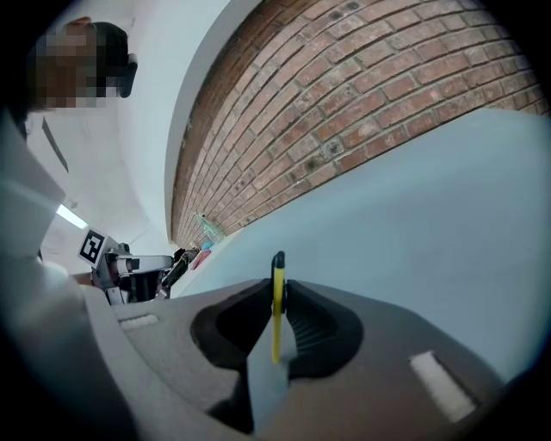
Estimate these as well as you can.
range to the knife @ (277,301): 10 cm
distance camera to pixel (295,257): 22 cm
d_depth(pixel (280,191), pixel (319,261)): 39 cm
pixel (268,199) distance from viewpoint: 62 cm
